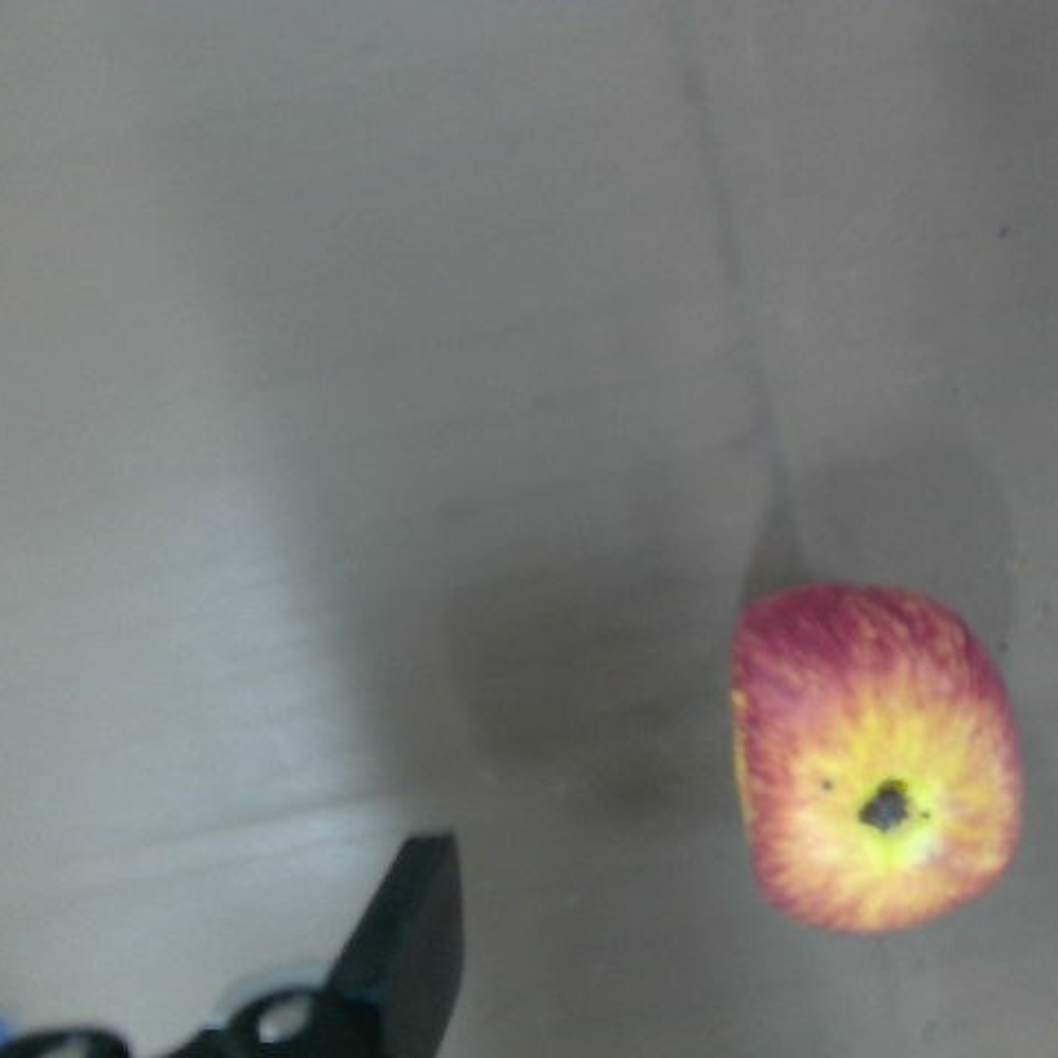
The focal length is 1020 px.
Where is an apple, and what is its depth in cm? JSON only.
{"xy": [878, 772], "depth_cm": 19.7}
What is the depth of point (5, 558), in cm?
25.3
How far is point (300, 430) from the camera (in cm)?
24.9
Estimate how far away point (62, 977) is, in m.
0.27
